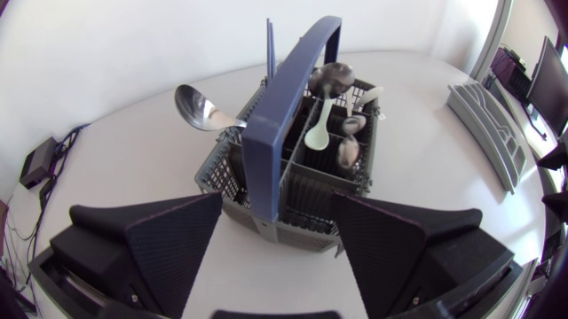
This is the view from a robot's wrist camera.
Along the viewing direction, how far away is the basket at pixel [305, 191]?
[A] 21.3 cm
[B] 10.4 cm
A
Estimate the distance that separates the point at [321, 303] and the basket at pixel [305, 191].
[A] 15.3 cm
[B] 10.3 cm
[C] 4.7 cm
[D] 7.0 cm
A
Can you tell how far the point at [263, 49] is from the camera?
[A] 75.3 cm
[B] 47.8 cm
B
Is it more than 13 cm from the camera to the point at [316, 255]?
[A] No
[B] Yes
B
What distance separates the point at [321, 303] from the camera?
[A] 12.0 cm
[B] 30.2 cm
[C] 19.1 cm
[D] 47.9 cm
C
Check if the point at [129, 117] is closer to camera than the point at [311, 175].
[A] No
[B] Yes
A
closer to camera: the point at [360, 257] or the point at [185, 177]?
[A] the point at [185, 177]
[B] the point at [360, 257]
B
